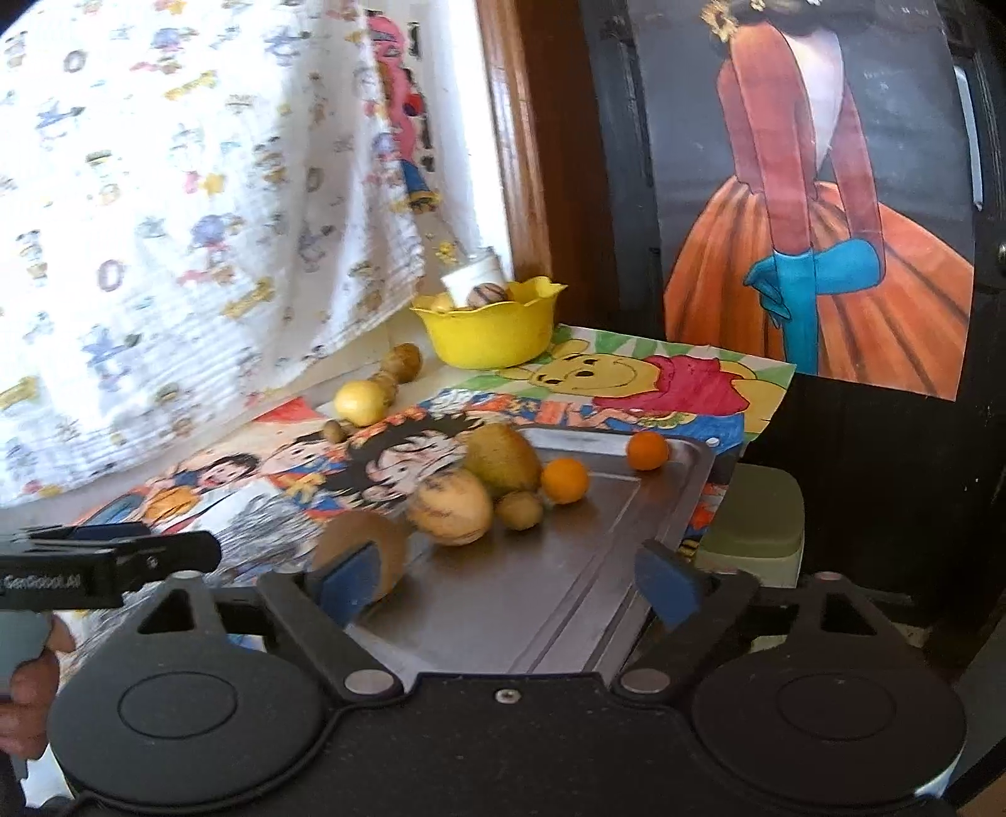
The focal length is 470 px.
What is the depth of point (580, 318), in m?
0.809
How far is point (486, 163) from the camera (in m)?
0.699
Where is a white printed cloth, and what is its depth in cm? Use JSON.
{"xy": [207, 222], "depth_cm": 40.3}
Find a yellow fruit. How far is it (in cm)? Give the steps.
Location: (448, 506)
Edge pixels: (421, 483), (485, 532)
Span in the image = √((485 - 421)² + (532 - 483)²) = 81 px
Real span ≈ 5.3 cm
Depth = focal length × real span / span in the image = 470 × 5.3 / 81 = 30.8 cm
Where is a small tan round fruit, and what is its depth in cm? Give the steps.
Location: (519, 509)
Edge pixels: (496, 511), (543, 511)
Span in the image = 543 - 496 = 47 px
Real span ≈ 3.2 cm
Depth = focal length × real span / span in the image = 470 × 3.2 / 47 = 32.0 cm
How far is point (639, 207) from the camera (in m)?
0.790
